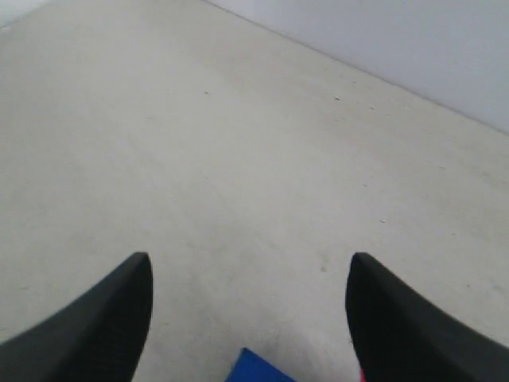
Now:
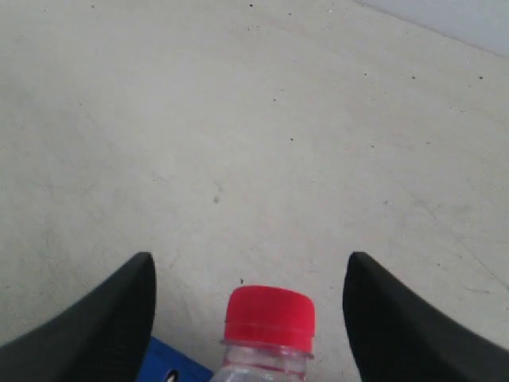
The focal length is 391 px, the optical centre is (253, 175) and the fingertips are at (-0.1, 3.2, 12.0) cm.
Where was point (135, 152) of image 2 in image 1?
[253, 222]
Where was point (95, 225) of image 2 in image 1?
[228, 280]
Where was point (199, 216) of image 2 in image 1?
[310, 281]
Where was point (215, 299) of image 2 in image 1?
[330, 351]
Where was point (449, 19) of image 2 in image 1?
out of view
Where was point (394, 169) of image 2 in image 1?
[473, 256]
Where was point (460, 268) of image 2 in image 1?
out of view
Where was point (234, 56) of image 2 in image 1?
[326, 143]
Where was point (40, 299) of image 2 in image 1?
[193, 337]
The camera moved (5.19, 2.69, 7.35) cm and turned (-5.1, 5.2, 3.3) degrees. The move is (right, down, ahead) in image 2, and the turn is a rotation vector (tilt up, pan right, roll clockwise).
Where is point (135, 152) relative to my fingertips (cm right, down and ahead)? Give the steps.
Match in image 1: (253, 222)
Lens distortion: small
With the camera's turn undone = (253, 222) rotated by (5.1, -5.2, -3.3) degrees = (219, 188)
Shift in x = 219 - 135 = 84 px
Pixels from centre = 219 - 253 = -34 px
Depth = (focal length * move right - pixels from centre * move ahead) / shift = (391 * 5.19 - (-34) * 7.35) / 84 = (2029.29 - (-249.9)) / 84 = 2279.19 / 84 = 27.1 cm
Right of the camera = (x - centre x) * depth / focal length = (135 - 253) * 27.1 / 391 = -8.2 cm
Down from the camera = (y - centre y) * depth / focal length = (152 - 175) * 27.1 / 391 = -1.6 cm
From the fingertips = (right, down, depth) - fingertips = (-8.2, -1.6, 27.1) - (-0.1, 3.2, 12.0) = (-8.1, -4.8, 15.1) cm
Between the fingers? no
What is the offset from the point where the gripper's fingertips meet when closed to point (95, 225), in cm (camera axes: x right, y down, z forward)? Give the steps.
Match in image 1: (228, 280)
Lens distortion: small
With the camera's turn undone = (228, 280) rotated by (5.1, -5.2, -3.3) degrees = (198, 247)
Shift in x = 198 - 95 = 103 px
Pixels from centre = 198 - 253 = -55 px
Depth = (focal length * move right - pixels from centre * move ahead) / shift = (391 * 5.19 - (-55) * 7.35) / 103 = (2029.29 - (-404.25)) / 103 = 2433.54 / 103 = 23.6 cm
Right of the camera = (x - centre x) * depth / focal length = (95 - 253) * 23.6 / 391 = -9.5 cm
Down from the camera = (y - centre y) * depth / focal length = (225 - 175) * 23.6 / 391 = 3.0 cm
From the fingertips = (right, down, depth) - fingertips = (-9.5, 3.0, 23.6) - (-0.1, 3.2, 12.0) = (-9.4, -0.2, 11.6) cm
Between the fingers? no
